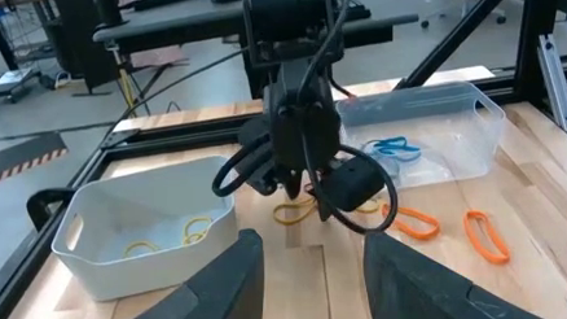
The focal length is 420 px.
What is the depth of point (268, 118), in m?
0.35
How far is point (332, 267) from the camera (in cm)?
45.0
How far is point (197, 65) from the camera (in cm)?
354.4
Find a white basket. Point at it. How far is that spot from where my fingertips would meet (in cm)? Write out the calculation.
Where the fingertips would meet: at (315, 248), depth ≈ 11.0 cm
White basket: at (136, 208), depth ≈ 55.3 cm
Forward = object depth − fingertip depth = 55.3 − 11.0 = 44.3 cm
Right of the fingertips ≈ -19.5 cm
Down from the fingertips ≈ 2.4 cm
Total distance = √(forward² + right² + down²) = √(44.3² + (-19.5)² + 2.4²) = 48.5 cm
